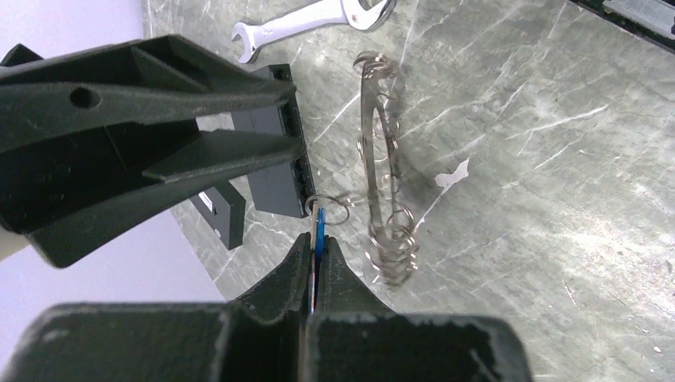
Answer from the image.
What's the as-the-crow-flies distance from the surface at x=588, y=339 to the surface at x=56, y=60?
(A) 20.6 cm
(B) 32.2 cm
B
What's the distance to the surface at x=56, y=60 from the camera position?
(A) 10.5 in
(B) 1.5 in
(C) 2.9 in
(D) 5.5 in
D
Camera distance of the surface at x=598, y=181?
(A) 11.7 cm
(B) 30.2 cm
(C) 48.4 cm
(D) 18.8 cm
D
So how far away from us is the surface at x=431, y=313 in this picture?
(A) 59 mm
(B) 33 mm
B
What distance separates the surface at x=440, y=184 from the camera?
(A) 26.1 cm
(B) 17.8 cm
A
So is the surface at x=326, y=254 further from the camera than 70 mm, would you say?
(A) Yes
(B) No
A
